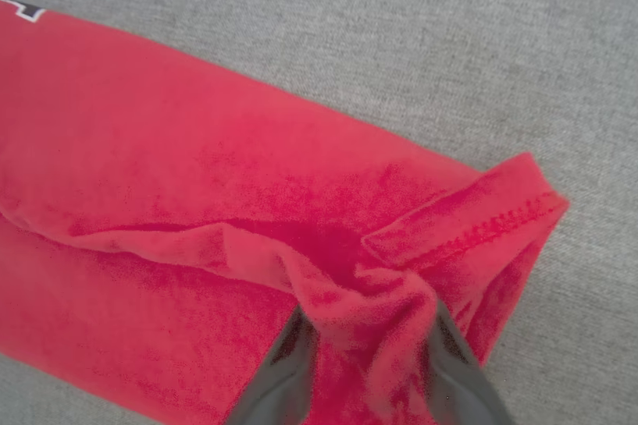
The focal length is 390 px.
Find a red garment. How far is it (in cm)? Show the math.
Position in the image: (119, 198)
Endpoints: (116, 402), (218, 68)
Size in pixels = √((218 − 116)² + (402 − 68)²) = 349 px
Real size ≈ 14.1 cm
Depth = focal length × real size / size in pixels = 390 × 14.1 / 349 = 15.8 cm
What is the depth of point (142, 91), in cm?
15.4
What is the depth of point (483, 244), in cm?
12.3
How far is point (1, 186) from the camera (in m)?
0.160
